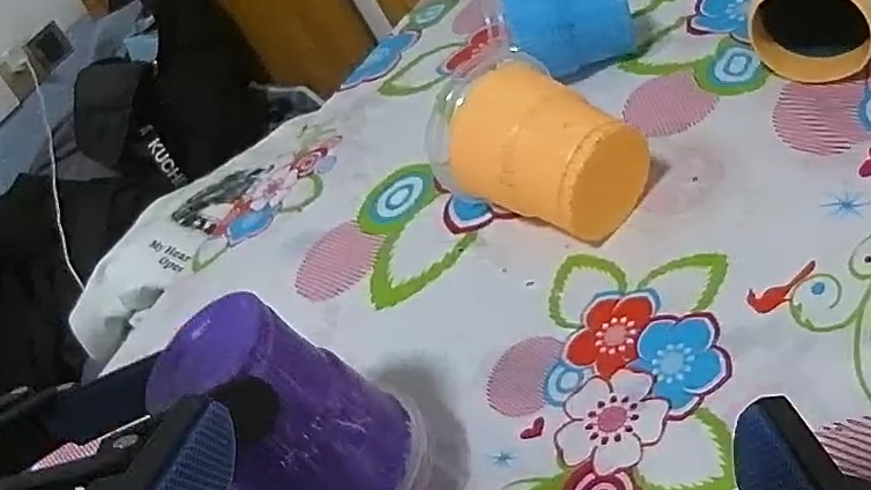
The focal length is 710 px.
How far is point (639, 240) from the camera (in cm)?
30.5
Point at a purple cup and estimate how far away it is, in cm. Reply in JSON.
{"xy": [336, 458], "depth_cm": 20.9}
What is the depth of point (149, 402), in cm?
20.6
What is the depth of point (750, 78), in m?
0.352
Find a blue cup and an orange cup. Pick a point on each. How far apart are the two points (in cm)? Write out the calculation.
Blue cup: pixel (574, 24), depth ≈ 38.7 cm
Orange cup: pixel (516, 139), depth ≈ 30.0 cm
Gap across the image ≈ 8.3 cm
Depth gap = 38.7 - 30.0 = 8.7 cm
Straight-line distance = sqrt(gap across the image^2 + depth gap^2) = sqrt(8.3^2 + 8.7^2) = 12.0 cm
